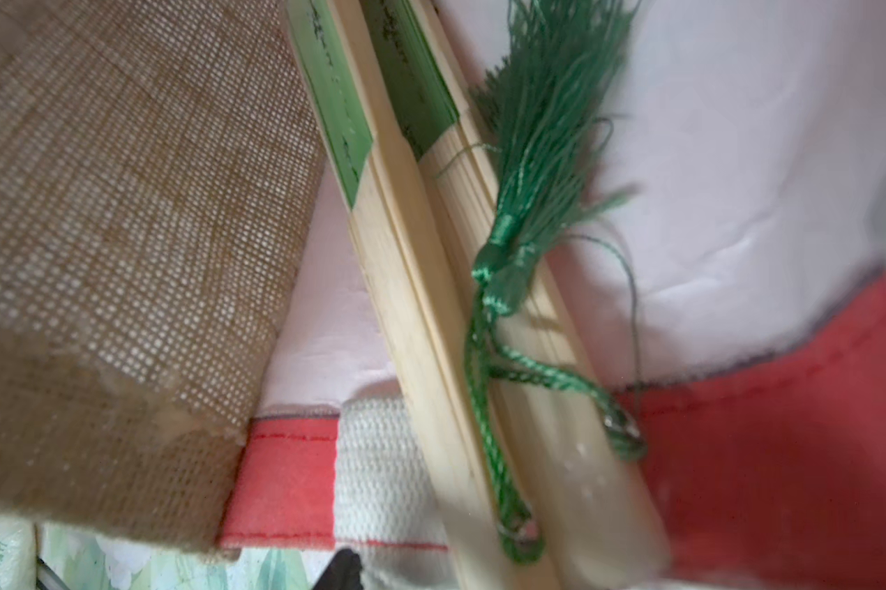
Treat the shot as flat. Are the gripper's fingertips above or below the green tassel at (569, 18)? Below
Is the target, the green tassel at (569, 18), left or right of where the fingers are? Right
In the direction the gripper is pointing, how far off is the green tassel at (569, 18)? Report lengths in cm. About 6.0 centimeters
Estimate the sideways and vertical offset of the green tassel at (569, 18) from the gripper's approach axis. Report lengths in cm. 2.4 centimeters right and 9.3 centimeters up
